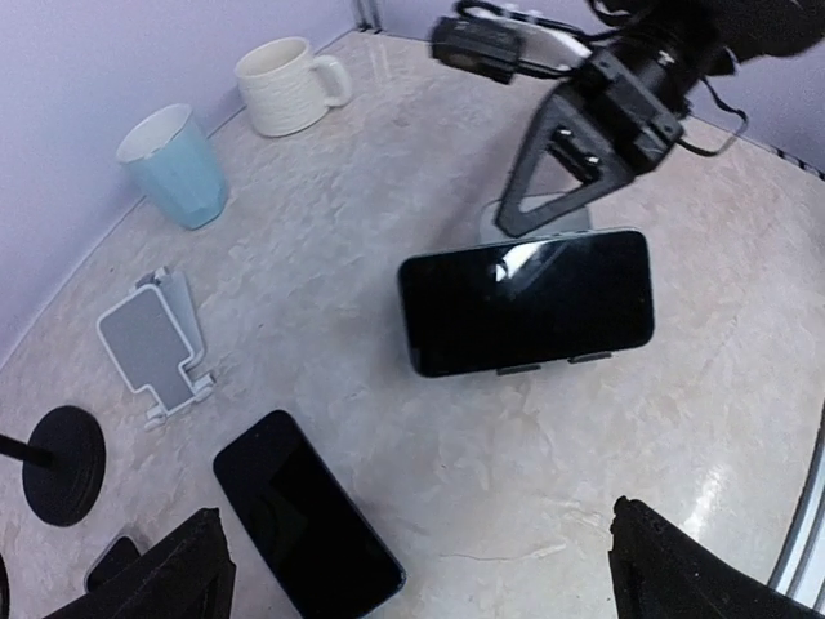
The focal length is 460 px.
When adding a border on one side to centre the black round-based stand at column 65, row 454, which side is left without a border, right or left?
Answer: Right
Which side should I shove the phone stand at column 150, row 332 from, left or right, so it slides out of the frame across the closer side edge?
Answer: Right
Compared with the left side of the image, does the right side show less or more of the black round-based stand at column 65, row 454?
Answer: Less
